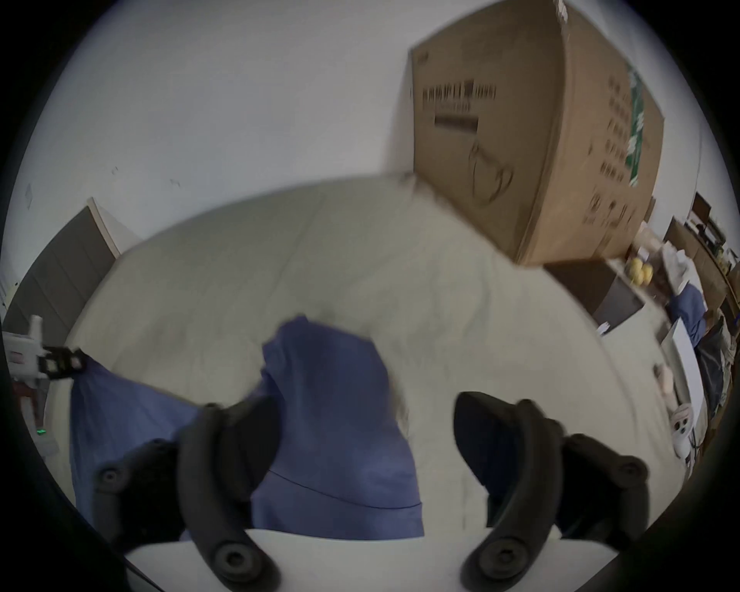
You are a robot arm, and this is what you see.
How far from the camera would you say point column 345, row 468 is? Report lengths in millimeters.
140 millimeters
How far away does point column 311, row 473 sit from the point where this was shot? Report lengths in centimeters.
13.8 centimeters
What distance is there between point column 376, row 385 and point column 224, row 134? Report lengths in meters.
0.882 meters
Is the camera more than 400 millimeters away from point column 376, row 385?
No
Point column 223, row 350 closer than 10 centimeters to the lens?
No
